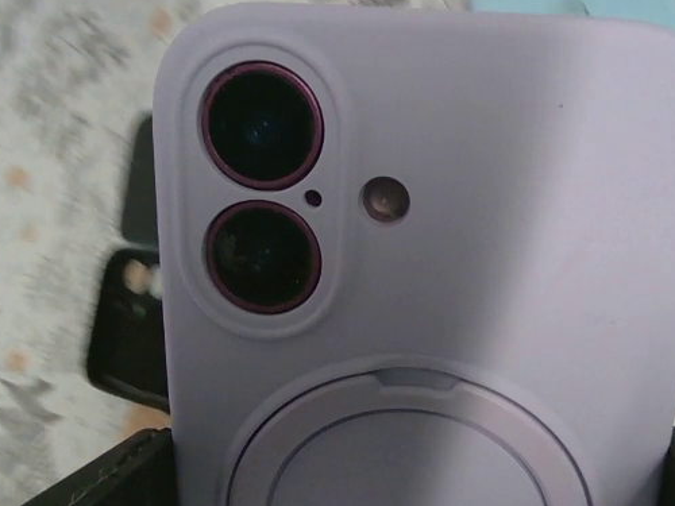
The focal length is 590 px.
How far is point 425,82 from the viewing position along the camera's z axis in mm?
71

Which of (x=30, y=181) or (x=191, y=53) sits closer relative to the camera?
(x=191, y=53)

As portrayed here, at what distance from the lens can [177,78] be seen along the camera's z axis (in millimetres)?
76

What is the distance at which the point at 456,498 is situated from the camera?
0.082 m

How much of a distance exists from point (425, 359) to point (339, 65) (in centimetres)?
4.0

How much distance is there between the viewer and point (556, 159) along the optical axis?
0.231 feet

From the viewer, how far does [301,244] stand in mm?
79

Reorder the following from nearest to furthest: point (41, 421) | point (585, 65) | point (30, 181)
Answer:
point (585, 65)
point (41, 421)
point (30, 181)

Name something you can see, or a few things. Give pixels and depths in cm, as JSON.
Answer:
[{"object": "phone", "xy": [261, 123], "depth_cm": 7.6}]

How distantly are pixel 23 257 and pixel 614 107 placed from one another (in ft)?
1.271

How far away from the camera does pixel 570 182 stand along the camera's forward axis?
7.1 centimetres

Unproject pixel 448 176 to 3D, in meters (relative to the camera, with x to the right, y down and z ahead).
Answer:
(0.014, -0.010, 0.073)

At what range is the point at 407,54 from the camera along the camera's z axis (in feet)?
0.233

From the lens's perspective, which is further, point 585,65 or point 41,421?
point 41,421

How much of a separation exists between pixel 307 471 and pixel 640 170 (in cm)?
6.2

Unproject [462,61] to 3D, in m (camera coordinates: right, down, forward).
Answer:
(0.015, -0.023, 0.070)

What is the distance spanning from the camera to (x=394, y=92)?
72 millimetres

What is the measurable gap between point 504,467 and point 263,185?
2.01 inches
